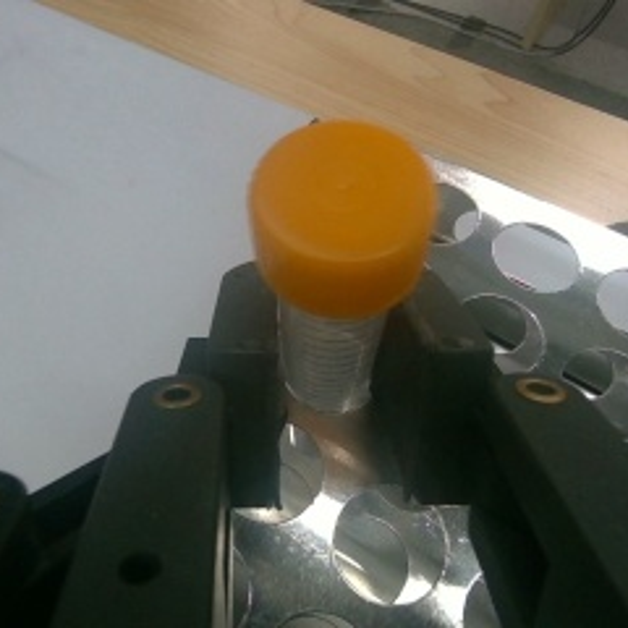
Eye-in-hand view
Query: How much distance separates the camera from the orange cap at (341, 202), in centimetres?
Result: 5.4 cm
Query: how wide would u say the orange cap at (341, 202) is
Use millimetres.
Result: 17 mm
